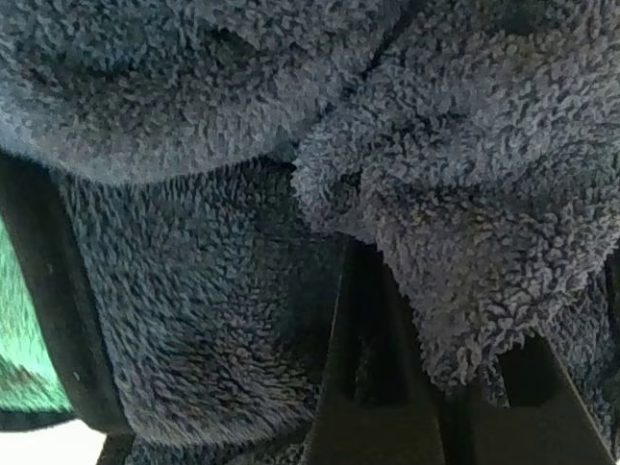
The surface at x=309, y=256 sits 0.122 m from the camera.
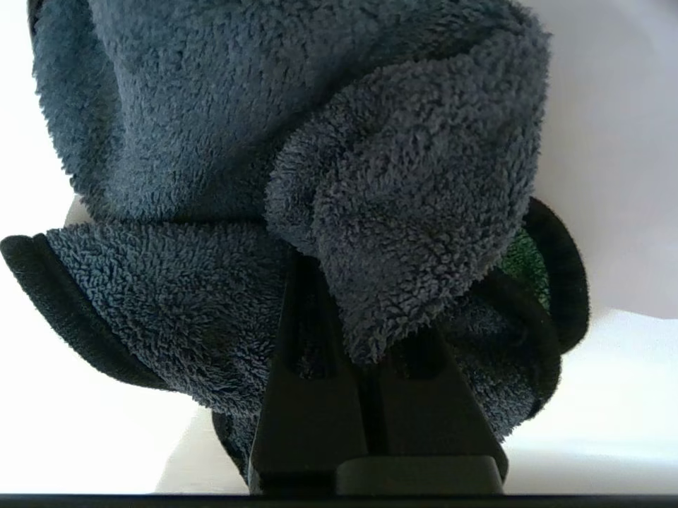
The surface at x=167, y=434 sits 0.183 m from the camera.
